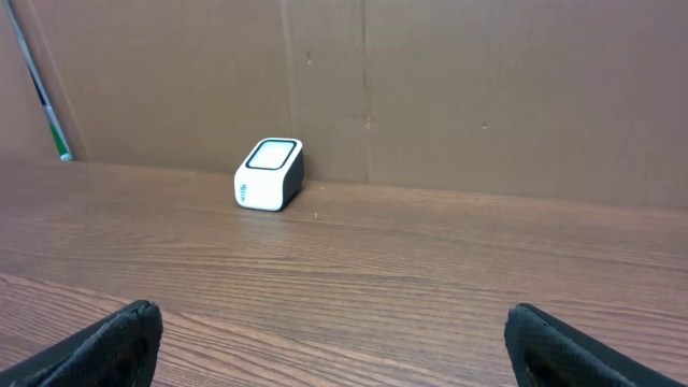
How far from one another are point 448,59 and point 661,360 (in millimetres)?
436

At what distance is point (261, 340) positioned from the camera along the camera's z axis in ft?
1.087

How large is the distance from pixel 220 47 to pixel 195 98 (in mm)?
130

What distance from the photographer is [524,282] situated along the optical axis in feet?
1.272

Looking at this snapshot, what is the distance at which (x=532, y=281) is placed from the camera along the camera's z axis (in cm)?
38.9

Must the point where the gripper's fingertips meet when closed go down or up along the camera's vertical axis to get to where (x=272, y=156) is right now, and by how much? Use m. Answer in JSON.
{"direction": "up", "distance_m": 0.096}

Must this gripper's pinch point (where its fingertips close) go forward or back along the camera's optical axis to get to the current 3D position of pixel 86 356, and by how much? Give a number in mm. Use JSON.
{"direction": "back", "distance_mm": 28}

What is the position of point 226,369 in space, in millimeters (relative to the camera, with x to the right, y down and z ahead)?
(-101, 156, 305)

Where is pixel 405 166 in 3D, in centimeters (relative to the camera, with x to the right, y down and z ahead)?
(11.7, -4.7, 63.0)

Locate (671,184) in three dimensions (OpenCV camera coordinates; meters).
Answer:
(0.487, -0.011, 0.509)

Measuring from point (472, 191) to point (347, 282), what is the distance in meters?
0.320

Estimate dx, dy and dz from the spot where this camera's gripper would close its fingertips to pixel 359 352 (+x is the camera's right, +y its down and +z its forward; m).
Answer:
(0.017, 0.110, 0.219)

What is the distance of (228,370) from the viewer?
0.995ft

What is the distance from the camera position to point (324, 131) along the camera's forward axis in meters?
0.653

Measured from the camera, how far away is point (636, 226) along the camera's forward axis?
1.577 feet

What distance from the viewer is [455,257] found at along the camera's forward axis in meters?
0.436

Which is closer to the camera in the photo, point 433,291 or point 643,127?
point 433,291

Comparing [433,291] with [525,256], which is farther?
[525,256]

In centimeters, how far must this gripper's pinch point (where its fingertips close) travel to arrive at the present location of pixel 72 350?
5.9

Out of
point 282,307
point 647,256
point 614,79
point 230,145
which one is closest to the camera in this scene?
point 282,307

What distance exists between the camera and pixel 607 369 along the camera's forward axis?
0.204 feet

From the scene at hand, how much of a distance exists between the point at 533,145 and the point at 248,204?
18.46 inches

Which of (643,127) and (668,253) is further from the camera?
(643,127)

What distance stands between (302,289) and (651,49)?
1.783ft

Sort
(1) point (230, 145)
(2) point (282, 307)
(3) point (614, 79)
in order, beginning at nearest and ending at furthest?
(2) point (282, 307) → (3) point (614, 79) → (1) point (230, 145)

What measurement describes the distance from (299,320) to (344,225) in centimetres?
19.5

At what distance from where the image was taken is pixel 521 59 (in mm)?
505
